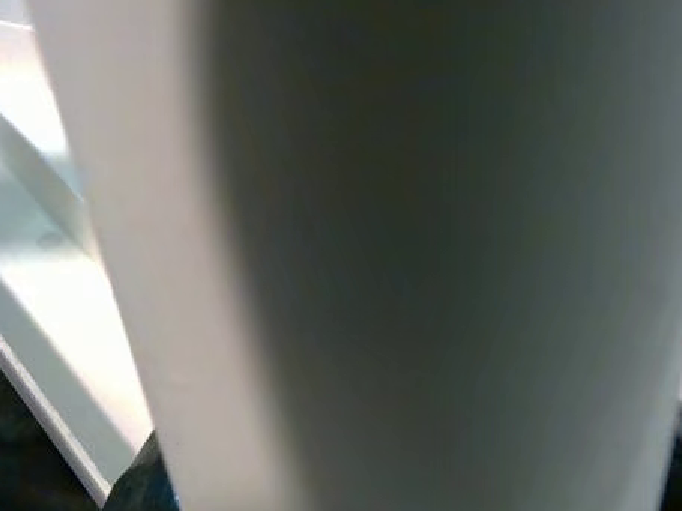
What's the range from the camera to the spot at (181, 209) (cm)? About 5.1 cm from the camera.
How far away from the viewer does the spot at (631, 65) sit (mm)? About 48 mm from the camera.
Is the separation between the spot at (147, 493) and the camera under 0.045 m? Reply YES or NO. NO.
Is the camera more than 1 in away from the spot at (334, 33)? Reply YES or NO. YES.
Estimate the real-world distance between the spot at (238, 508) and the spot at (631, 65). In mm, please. I'd say 51 mm.
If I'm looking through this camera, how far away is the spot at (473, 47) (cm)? It's 4.4 cm away.
